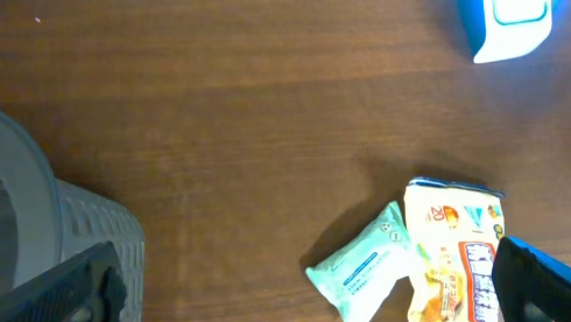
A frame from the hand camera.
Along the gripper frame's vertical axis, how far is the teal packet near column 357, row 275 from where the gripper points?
The gripper should go 10.1 inches down.
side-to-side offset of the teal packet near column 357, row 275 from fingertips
2.0 inches right, more or less.
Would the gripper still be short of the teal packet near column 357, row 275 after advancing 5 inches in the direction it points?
Yep
